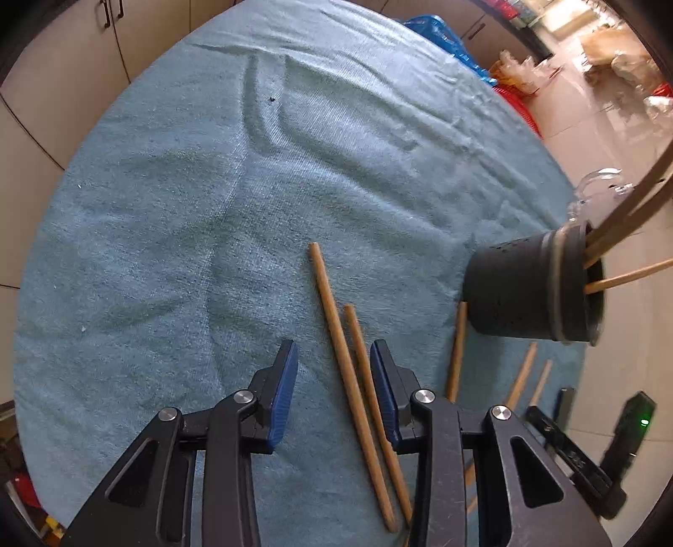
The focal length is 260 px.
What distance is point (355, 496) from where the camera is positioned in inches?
5.39

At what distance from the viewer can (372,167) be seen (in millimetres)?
169

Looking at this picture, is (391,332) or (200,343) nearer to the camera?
(200,343)

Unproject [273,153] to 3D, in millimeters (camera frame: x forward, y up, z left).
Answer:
(147, 81, 39)

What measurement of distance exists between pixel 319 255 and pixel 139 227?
0.355ft

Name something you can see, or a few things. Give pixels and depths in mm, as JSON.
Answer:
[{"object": "blue towel", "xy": [210, 210], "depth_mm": 130}]

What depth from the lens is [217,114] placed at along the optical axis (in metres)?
0.136

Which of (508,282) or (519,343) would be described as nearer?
(508,282)

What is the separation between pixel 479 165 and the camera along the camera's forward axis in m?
0.215

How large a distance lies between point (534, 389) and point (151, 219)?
388 mm

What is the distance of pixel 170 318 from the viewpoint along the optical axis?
117mm

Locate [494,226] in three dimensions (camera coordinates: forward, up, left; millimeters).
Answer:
(209, 51, -152)

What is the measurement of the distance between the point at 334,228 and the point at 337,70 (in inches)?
6.07

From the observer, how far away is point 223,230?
13.2 centimetres

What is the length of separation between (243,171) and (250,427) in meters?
0.136

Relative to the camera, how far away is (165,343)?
0.114 m

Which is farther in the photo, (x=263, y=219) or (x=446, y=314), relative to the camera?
(x=446, y=314)

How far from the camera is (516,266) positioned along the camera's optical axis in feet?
0.455
